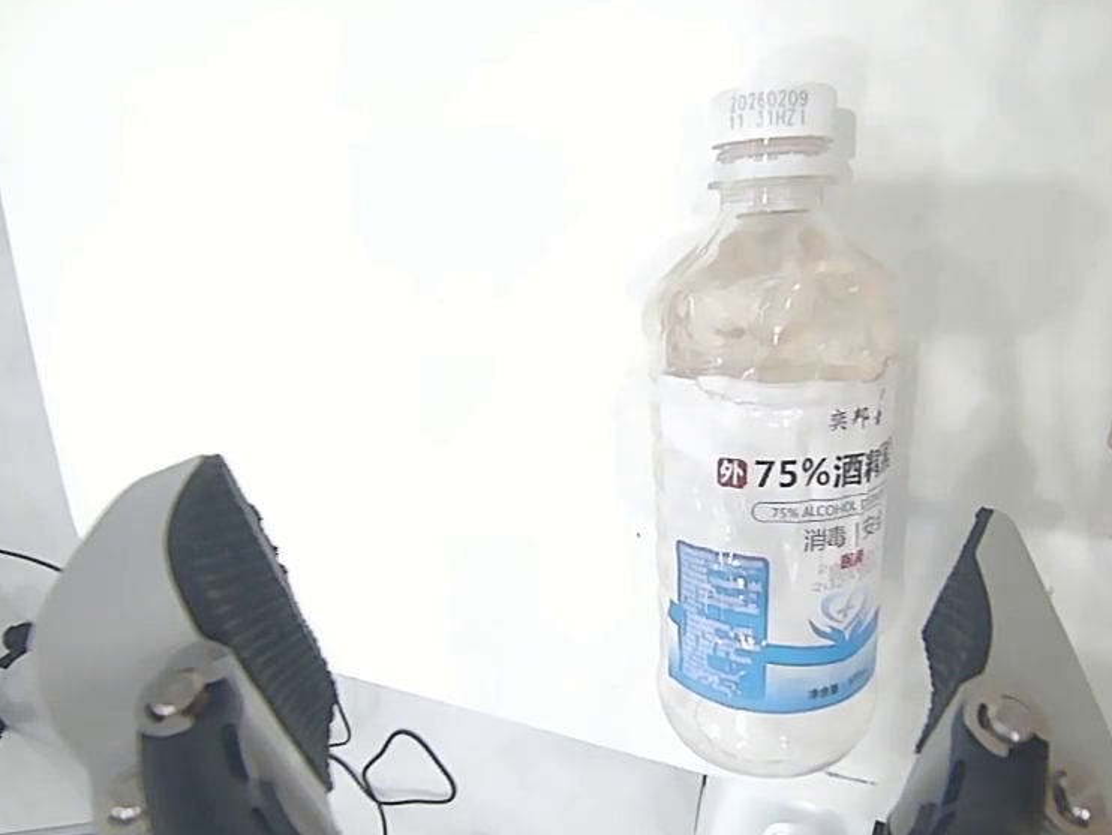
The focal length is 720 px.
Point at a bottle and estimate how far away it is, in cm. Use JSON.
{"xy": [772, 335], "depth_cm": 15.7}
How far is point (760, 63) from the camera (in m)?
0.190
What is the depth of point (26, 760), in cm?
151.9
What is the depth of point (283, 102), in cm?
22.8
